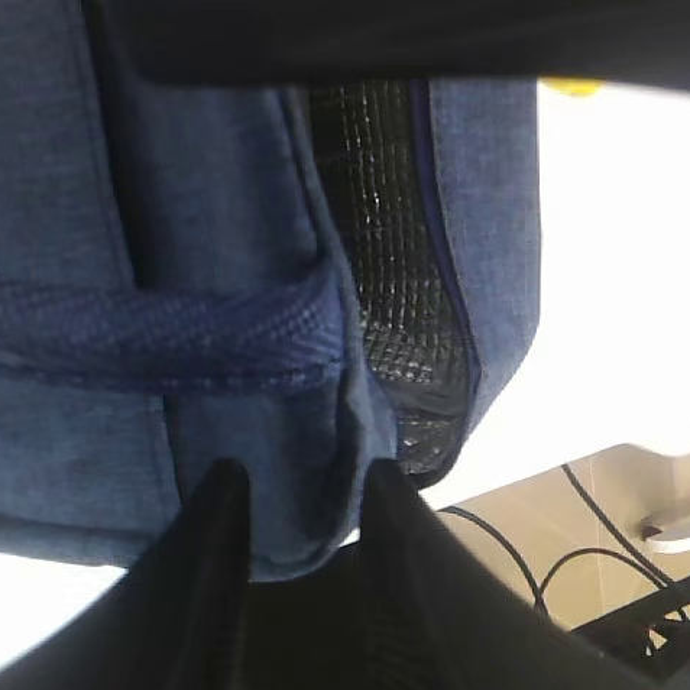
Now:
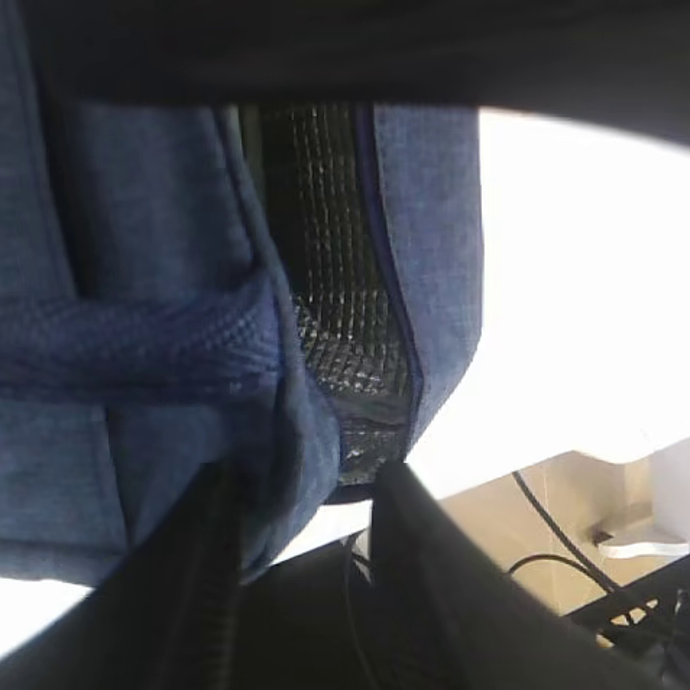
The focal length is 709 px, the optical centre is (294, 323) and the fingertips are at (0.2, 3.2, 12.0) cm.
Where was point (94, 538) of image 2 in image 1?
[152, 525]
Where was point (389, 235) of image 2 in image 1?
[445, 222]
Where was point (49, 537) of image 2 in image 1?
[108, 523]
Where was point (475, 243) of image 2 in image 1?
[533, 230]
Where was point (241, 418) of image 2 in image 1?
[303, 410]
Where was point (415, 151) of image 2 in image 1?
[472, 137]
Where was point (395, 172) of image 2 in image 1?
[451, 159]
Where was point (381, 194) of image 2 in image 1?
[436, 181]
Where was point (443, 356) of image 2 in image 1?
[500, 345]
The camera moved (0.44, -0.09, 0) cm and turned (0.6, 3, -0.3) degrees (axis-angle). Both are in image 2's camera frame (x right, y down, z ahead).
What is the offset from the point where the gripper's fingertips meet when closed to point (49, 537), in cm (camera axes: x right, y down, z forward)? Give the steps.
In image 1: (108, 523)
Lens distortion: small
Without the rotation = (108, 523) rotated by (-0.6, -3, 0.3) degrees = (66, 533)
Parallax in x = 66 - 49 = 17 px
Pixels from centre = 66 - 294 = -228 px
Depth = (focal length * move right - pixels from centre * move ahead) / parallax = (709 * 0.44 - (-228) * 0) / 17 = (311.96 - 0) / 17 = 311.96 / 17 = 18.4 cm
Right of the camera = (x - centre x) * depth / focal length = (49 - 294) * 18.4 / 709 = -6.4 cm
Down from the camera = (y - centre y) * depth / focal length = (537 - 323) * 18.4 / 709 = 5.6 cm
Offset = (right, down, depth) - fingertips = (-6.4, 5.6, 18.4) - (0.2, 3.2, 12.0) = (-6.6, 2.4, 6.4) cm
Would the fingertips close on that exact spot? no
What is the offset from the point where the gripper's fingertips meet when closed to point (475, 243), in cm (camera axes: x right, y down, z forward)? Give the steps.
In image 1: (533, 230)
Lens distortion: small, but the point shifts too little to triangulate reliably
Depth by eye ~ 21.2 cm
Right of the camera = (x - centre x) * depth / focal length = (475 - 294) * 21.2 / 709 = 5.4 cm
Down from the camera = (y - centre y) * depth / focal length = (243 - 323) * 21.2 / 709 = -2.4 cm
Offset = (right, down, depth) - fingertips = (5.4, -2.4, 21.2) - (0.2, 3.2, 12.0) = (5.2, -5.6, 9.2) cm
Would the fingertips close on that exact spot? no
